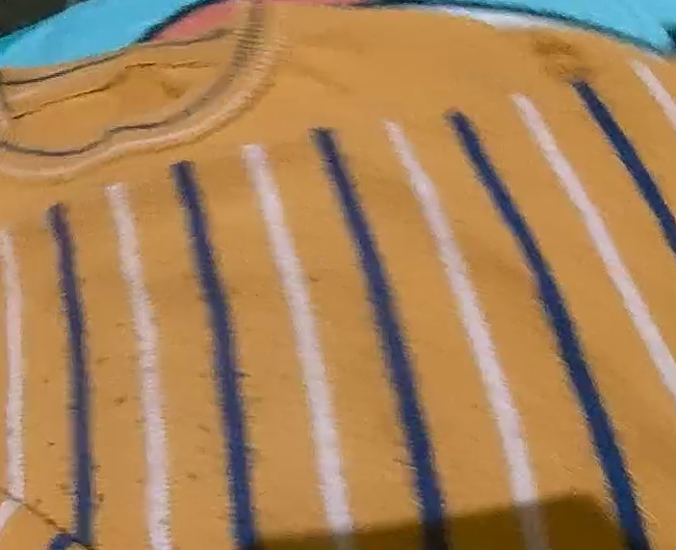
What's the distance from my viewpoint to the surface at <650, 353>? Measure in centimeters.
12.2 cm.

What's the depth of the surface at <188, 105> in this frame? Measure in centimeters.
20.0 cm.

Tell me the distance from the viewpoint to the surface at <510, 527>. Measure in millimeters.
111 mm.

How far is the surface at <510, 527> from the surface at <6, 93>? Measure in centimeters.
25.5 cm.

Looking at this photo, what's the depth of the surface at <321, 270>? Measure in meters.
0.158 m.

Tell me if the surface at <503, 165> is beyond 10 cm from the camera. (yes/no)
Yes.

